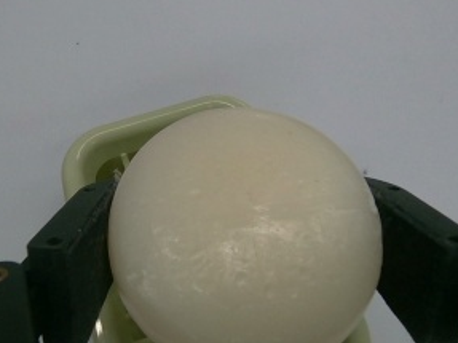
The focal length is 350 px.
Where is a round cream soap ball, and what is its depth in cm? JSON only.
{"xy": [246, 235], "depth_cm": 7.0}
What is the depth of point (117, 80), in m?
0.197
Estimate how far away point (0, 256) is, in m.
0.154
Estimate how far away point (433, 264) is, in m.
0.068
